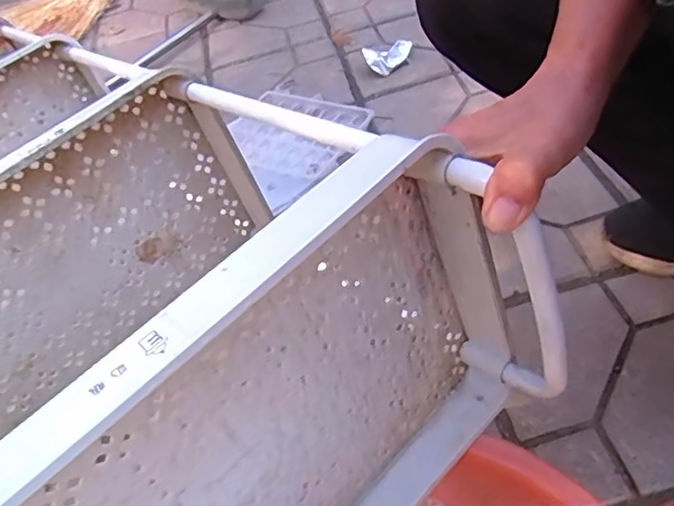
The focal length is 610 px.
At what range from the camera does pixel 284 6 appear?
1.329 m

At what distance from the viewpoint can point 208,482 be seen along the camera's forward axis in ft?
1.112

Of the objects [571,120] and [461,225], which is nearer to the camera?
[571,120]

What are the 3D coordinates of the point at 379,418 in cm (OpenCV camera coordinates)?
(3.0, 11.5, 42.1)

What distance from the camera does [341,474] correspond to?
41.2 centimetres

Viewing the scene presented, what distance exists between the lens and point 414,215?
37.4 cm

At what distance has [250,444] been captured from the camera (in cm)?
34.9

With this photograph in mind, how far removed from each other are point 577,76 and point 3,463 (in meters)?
0.324

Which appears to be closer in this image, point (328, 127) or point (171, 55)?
point (328, 127)

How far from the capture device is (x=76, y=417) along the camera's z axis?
248 mm

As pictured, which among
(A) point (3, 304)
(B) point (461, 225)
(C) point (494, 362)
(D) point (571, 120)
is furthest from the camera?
(A) point (3, 304)

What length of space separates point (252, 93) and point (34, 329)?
0.641 meters

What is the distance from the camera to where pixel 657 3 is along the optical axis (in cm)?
34.8

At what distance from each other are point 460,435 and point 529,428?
159mm

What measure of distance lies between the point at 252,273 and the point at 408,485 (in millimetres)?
229

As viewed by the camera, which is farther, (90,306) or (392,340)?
(90,306)

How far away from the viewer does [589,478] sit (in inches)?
20.56

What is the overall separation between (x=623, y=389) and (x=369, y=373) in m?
0.309

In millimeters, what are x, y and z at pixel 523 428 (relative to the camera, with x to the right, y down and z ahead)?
(177, 166, 566)

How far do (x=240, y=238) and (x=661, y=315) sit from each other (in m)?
0.449

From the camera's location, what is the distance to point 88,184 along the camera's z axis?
0.537 meters

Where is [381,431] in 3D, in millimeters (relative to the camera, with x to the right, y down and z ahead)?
(32, 125, 426)

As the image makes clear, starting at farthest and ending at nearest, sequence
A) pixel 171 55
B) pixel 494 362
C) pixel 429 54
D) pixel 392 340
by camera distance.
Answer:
1. pixel 171 55
2. pixel 429 54
3. pixel 494 362
4. pixel 392 340
